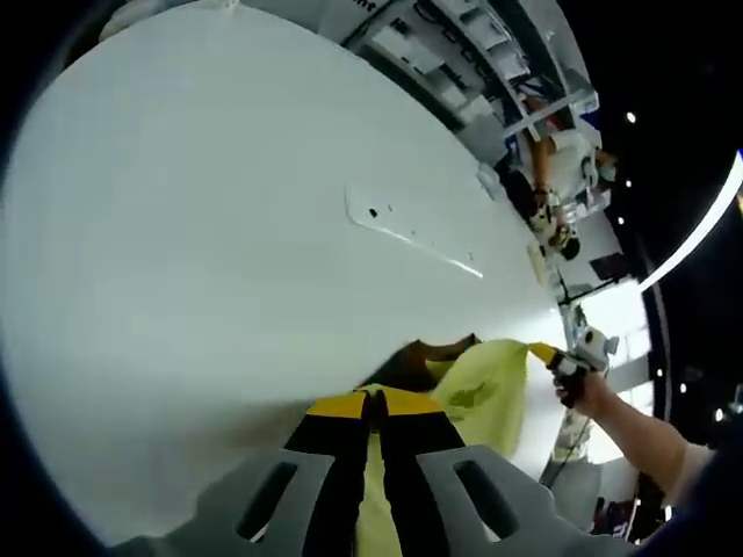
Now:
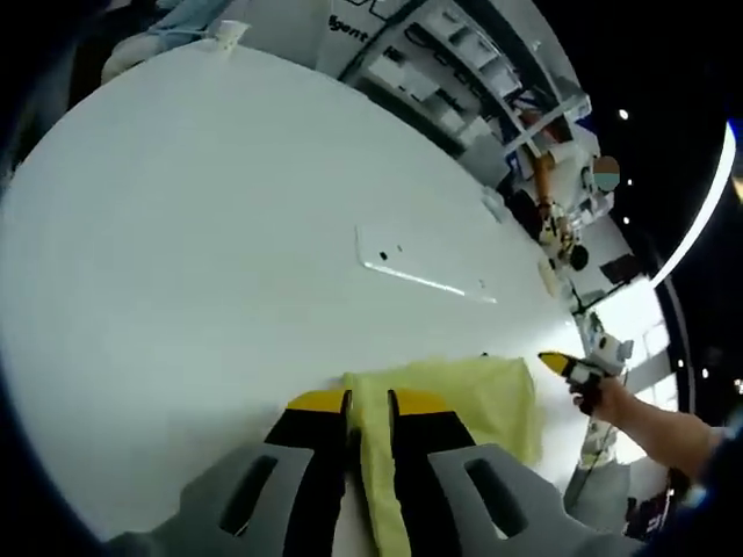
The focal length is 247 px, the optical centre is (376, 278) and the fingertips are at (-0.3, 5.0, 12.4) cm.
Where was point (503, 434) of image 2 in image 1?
[484, 422]
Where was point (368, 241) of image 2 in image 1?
[358, 198]
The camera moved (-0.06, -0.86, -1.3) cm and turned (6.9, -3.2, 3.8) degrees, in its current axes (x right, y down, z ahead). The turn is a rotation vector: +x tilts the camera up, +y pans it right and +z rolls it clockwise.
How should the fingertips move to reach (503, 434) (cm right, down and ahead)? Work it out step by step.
Same point in image 1: (484, 422)
Lens distortion: too large to triangulate
Depth: about 22.9 cm
Right of the camera: about 15.6 cm
Down from the camera: about 19.3 cm
From the fingertips = (right, down, depth) - fingertips = (15.6, 19.3, 22.9) - (-0.3, 5.0, 12.4) = (15.9, 14.3, 10.5) cm
Would the fingertips close on that exact spot? no
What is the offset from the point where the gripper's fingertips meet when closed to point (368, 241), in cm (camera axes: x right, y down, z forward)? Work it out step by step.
Same point in image 1: (358, 198)
Lens distortion: small
Without the rotation = (358, 198) rotated by (-6.9, 3.2, -3.8) degrees = (368, 231)
Disparity in y = 231 - 241 = -10 px
Pixels from centre = 231 - 278 = -47 px
Depth = (focal length * move down - pixels from centre * move ahead) / disparity = (247 * (-0.86) - (-47) * (-1.3)) / (-10) = (-212.42 - 61.1) / (-10) = -273.52 / (-10) = 27.4 cm
Right of the camera = (x - centre x) * depth / focal length = (368 - 376) * 27.4 / 247 = -0.9 cm
Down from the camera = (y - centre y) * depth / focal length = (241 - 278) * 27.4 / 247 = -4.1 cm
From the fingertips = (right, down, depth) - fingertips = (-0.9, -4.1, 27.4) - (-0.3, 5.0, 12.4) = (-0.6, -9.1, 15.0) cm
Would the fingertips close on that exact spot? no
